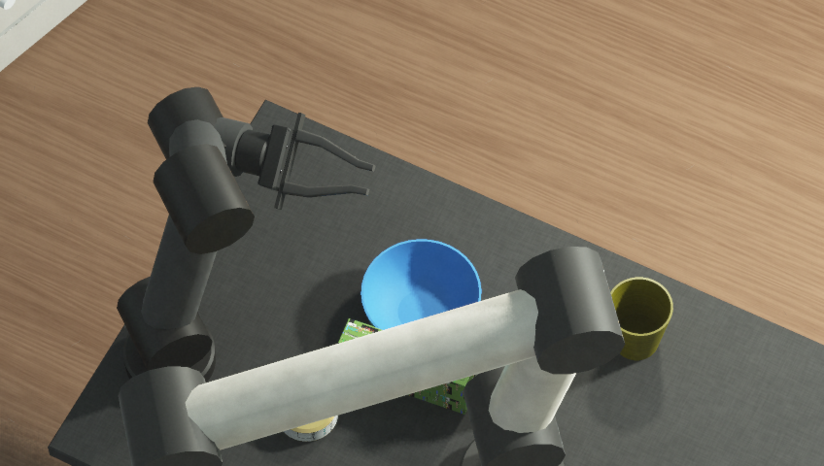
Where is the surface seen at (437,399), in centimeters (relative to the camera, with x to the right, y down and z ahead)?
(3.5, 22.7, 426.3)

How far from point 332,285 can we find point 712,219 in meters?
0.990

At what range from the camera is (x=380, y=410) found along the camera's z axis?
4.277 metres

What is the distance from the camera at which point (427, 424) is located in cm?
426.6

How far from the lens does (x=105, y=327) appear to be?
5.063 metres

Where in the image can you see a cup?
[641,316]

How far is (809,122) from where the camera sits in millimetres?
5236

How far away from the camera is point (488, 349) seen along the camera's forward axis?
12.413 feet

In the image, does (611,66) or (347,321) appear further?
(611,66)

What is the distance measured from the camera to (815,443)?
13.932 ft

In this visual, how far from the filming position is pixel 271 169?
4163mm

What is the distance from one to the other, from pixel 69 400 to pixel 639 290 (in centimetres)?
113.9

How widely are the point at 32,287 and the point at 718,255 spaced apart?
3.680 ft

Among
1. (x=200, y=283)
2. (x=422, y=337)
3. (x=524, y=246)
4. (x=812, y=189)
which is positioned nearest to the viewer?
(x=422, y=337)

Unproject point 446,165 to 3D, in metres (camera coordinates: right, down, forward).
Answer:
(0.057, -0.112, 5.203)

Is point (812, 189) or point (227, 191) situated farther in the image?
point (812, 189)

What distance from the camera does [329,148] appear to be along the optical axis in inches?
163.90

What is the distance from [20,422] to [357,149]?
0.855 meters
